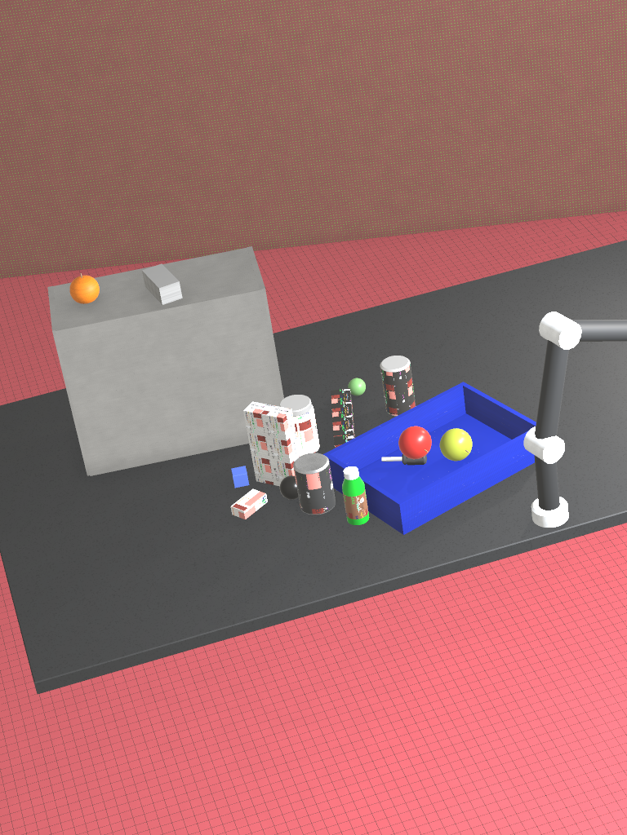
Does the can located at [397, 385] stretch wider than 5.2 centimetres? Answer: Yes.
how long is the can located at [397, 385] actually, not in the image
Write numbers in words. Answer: Thirteen centimetres.
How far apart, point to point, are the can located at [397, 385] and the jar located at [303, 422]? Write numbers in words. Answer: Twenty-four centimetres.
